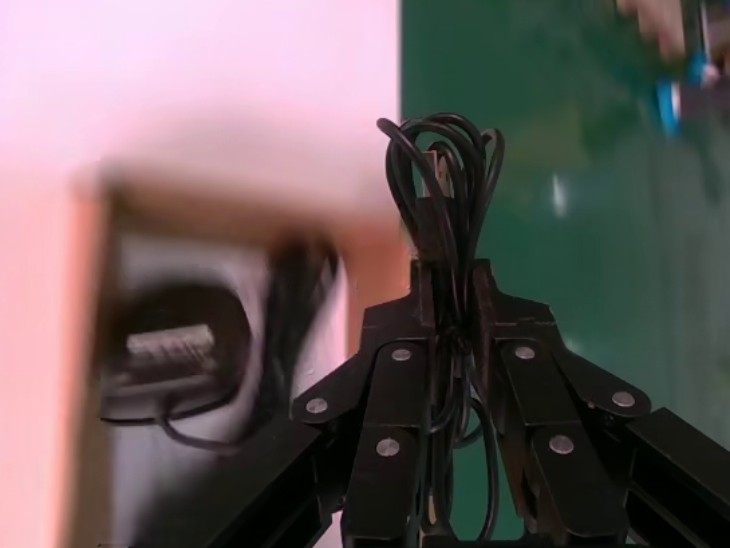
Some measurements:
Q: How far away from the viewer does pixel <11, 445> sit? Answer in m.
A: 0.292 meters
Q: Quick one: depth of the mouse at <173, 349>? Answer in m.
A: 0.352 meters
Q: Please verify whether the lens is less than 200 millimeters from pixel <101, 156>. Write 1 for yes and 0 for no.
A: 0
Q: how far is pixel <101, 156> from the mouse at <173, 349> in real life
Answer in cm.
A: 11.5 centimeters
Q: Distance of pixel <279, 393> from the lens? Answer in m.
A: 0.399 meters
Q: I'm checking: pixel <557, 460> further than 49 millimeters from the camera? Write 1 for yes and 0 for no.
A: 1
